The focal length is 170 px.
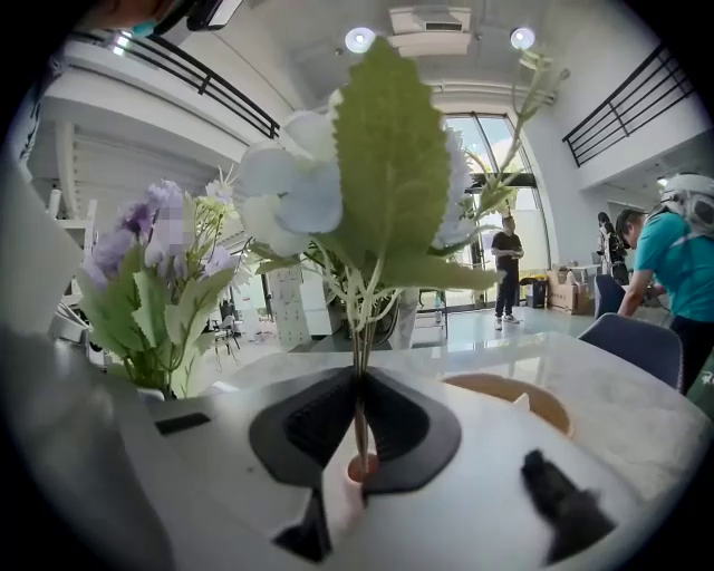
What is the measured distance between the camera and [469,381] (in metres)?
0.23

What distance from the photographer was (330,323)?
10.234 ft

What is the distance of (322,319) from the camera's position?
123.22 inches

